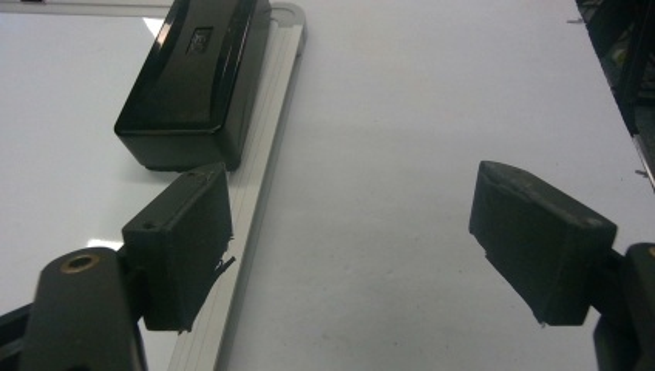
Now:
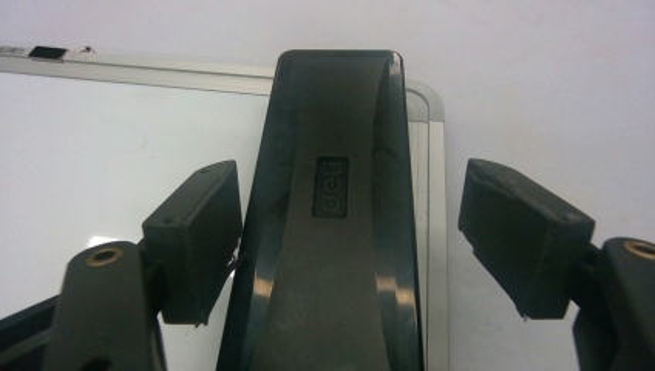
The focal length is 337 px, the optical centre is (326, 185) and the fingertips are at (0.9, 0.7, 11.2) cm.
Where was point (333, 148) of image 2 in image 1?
[204, 24]
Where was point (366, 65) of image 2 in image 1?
out of view
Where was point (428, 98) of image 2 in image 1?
[295, 11]
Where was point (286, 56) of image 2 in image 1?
out of view
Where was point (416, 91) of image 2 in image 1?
[287, 9]
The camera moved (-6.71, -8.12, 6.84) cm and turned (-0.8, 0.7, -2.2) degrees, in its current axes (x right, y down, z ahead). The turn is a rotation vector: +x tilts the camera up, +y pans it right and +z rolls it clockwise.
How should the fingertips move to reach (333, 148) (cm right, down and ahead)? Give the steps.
Same point in image 1: (204, 24)
Lens distortion: small
Corrected for the turn = (204, 24) rotated by (0.8, -0.7, 2.2) degrees = (205, 13)
Parallax in y = 13 − 148 = -135 px
Pixels from centre = 13 − 185 = -172 px
Depth = (focal length × move down − pixels from centre × move ahead) / parallax = (337 × (-8.12) − (-172) × 6.84) / (-135) = (-2736.44 − (-1176.48)) / (-135) = -1559.96 / (-135) = 11.6 cm
Right of the camera = (x − centre x) × depth / focal length = (333 − 326) × 11.6 / 337 = 0.2 cm
Down from the camera = (y − centre y) × depth / focal length = (148 − 185) × 11.6 / 337 = -1.3 cm
From the fingertips = (right, down, depth) − fingertips = (0.2, -1.3, 11.6) − (0.9, 0.7, 11.2) = (-0.7, -2.0, 0.4) cm
Between the fingers? maybe
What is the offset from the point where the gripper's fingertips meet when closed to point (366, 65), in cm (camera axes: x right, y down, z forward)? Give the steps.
Same point in image 1: out of view, so can't triangulate
Estimated depth ≈ 13.1 cm
Right of the camera = (x − centre x) × depth / focal length = (366 − 326) × 13.1 / 337 = 1.6 cm
Down from the camera = (y − centre y) × depth / focal length = (65 − 185) × 13.1 / 337 = -4.7 cm
From the fingertips = (right, down, depth) − fingertips = (1.6, -4.7, 13.1) − (0.9, 0.7, 11.2) = (0.7, -5.4, 1.9) cm
Between the fingers? no
